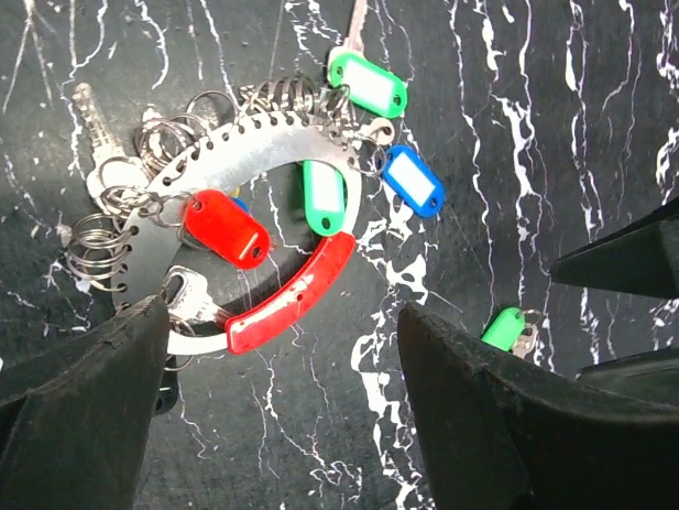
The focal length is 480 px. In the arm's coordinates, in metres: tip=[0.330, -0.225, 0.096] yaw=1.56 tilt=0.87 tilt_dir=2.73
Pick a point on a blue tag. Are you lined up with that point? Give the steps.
Blue tag: pixel (412, 180)
Spot straight below the gripper: (209, 272)
Gap right in the picture ≈ 0.113 m
Gap up in the picture ≈ 0.045 m
Picture right, in the arm's axes = (cos(yaw), sin(yaw)) = (cos(1.56), sin(1.56)) = (0.011, 1.000)
Picture up, in the arm's axes = (-sin(yaw), cos(yaw)) = (-1.000, 0.011)
Move = gap right × picture right + gap up × picture up = 0.113 × (0.011, 1.000) + 0.045 × (-1.000, 0.011) = (-0.044, 0.113) m
Goal = tip + move = (0.330, -0.225) + (-0.044, 0.113) = (0.286, -0.112) m
Length of the move = √((-0.044)² + 0.113²) = 0.121 m
Lined up (within 0.02 m)? 0.121 ≥ 0.02, so no
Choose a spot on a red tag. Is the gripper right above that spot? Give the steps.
Red tag: pixel (227, 228)
Spot straight below the gripper: (209, 272)
Gap right in the picture ≈ 0.005 m
Gap up in the picture ≈ 0.021 m
Picture right, in the arm's axes = (cos(yaw), sin(yaw)) = (cos(1.56), sin(1.56)) = (0.011, 1.000)
Picture up, in the arm's axes = (-sin(yaw), cos(yaw)) = (-1.000, 0.011)
Move = gap right × picture right + gap up × picture up = 0.005 × (0.011, 1.000) + 0.021 × (-1.000, 0.011) = (-0.021, 0.005) m
Goal = tip + move = (0.330, -0.225) + (-0.021, 0.005) = (0.309, -0.220) m
Length of the move = √((-0.021)² + 0.005²) = 0.022 m
Lined up (within 0.02 m)? 0.022 ≥ 0.02, so no
